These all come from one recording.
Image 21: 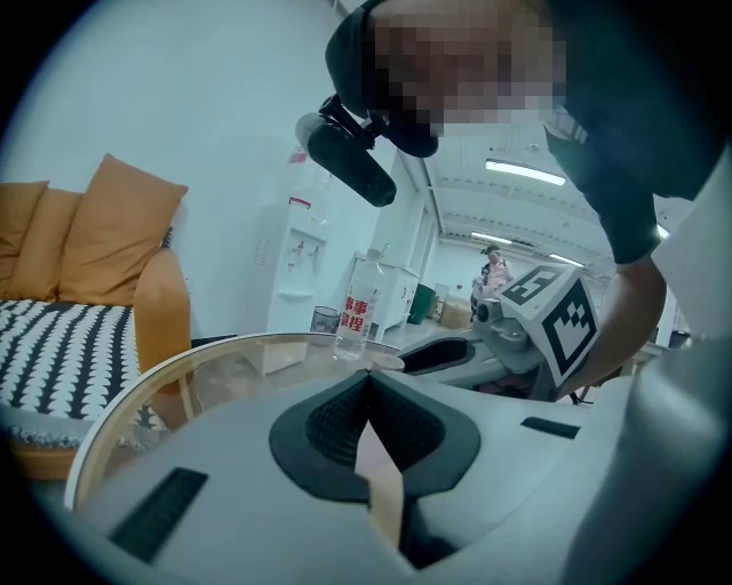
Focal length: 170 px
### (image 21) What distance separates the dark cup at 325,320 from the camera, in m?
1.38 m.

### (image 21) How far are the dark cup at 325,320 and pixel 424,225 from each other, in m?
4.12 m.

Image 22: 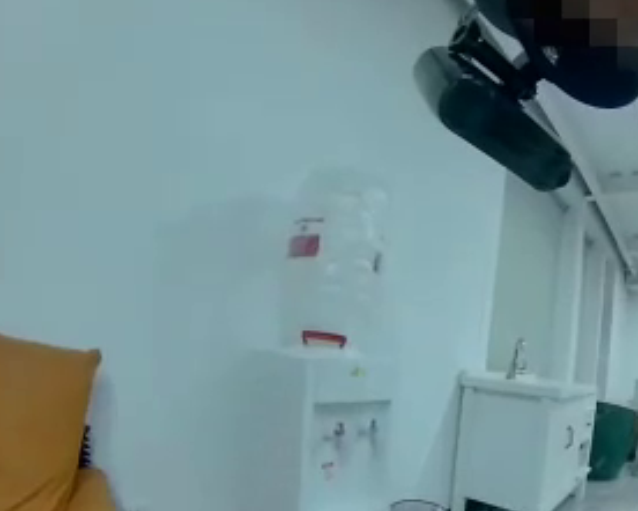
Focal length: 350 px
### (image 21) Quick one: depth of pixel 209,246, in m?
0.70 m.

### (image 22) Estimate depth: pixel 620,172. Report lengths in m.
2.80 m.

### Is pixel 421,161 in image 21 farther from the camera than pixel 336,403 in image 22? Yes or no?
Yes.

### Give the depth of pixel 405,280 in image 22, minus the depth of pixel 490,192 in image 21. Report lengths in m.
-1.37 m.

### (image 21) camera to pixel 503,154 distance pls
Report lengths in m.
1.94 m.

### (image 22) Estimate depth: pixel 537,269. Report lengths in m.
2.75 m.

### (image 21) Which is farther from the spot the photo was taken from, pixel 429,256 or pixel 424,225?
Pixel 429,256.

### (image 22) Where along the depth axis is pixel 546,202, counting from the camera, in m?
2.99 m.

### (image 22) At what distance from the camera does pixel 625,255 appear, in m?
3.80 m.

